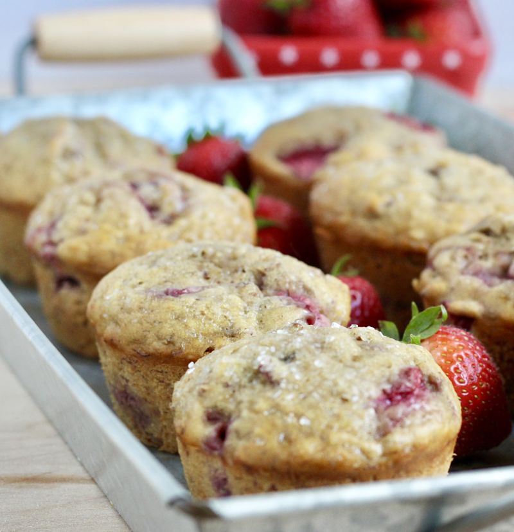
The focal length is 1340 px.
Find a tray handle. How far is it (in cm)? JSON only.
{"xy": [130, 36], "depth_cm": 60.1}
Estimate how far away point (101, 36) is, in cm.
59.7
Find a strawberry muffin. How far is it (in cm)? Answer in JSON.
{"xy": [313, 413], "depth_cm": 33.5}
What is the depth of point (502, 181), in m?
0.50
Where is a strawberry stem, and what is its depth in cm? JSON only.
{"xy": [417, 324], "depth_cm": 40.0}
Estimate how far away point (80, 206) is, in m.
0.46
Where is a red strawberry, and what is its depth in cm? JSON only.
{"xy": [473, 388], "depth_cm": 39.0}
